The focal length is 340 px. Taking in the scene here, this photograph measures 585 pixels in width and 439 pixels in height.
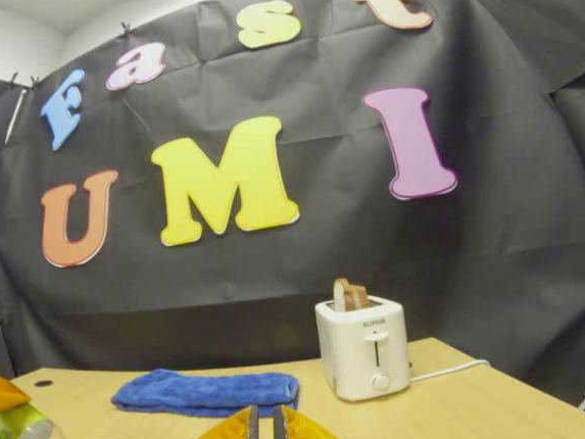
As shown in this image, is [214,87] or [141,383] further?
[214,87]

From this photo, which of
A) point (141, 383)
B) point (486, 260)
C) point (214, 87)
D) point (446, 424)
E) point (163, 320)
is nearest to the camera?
point (446, 424)

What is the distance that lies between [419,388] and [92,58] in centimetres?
165.9

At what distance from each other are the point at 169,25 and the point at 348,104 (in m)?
0.862

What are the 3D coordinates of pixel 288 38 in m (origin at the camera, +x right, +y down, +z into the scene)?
(-0.001, -0.645, 0.878)

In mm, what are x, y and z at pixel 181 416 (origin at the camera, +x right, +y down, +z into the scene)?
(-185, 370, 434)

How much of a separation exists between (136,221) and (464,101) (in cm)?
89.6

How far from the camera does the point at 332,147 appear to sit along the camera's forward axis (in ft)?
2.449

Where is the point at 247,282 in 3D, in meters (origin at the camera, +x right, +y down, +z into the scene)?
(-0.100, 0.158, 0.713)

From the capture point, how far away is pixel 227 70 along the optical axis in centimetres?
89.1

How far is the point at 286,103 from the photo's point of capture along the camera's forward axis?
81.3 centimetres

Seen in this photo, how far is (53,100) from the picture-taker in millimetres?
1045

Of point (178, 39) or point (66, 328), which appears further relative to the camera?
point (178, 39)

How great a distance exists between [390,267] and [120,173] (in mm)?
779

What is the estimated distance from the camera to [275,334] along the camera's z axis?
68.7 cm

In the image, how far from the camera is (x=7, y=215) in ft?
2.894

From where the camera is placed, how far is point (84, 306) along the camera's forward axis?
75.0 cm

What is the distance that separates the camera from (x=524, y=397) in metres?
0.295

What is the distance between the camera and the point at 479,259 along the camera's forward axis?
624 mm

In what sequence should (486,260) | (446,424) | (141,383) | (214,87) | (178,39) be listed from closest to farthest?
(446,424)
(141,383)
(486,260)
(214,87)
(178,39)

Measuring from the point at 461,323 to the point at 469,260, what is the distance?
156 millimetres

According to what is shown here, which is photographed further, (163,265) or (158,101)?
(158,101)

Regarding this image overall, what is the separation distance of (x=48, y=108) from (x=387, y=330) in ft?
4.942
